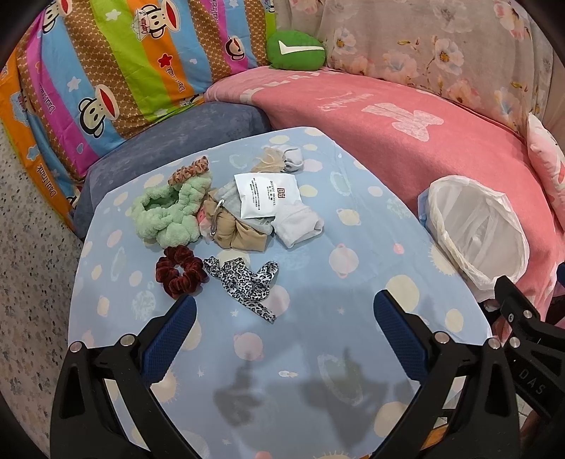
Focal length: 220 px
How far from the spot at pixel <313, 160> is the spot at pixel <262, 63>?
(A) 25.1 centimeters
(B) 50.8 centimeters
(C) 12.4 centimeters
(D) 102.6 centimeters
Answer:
(D)
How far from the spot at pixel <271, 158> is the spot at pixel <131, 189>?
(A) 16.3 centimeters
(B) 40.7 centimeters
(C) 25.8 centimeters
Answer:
(B)
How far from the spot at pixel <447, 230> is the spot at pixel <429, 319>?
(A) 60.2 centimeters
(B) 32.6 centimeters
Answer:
(B)
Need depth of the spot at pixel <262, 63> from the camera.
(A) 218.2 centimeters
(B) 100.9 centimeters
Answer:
(B)
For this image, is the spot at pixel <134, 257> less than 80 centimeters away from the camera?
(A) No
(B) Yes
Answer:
(B)
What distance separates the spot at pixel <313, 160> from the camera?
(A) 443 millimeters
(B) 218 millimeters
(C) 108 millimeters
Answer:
(A)
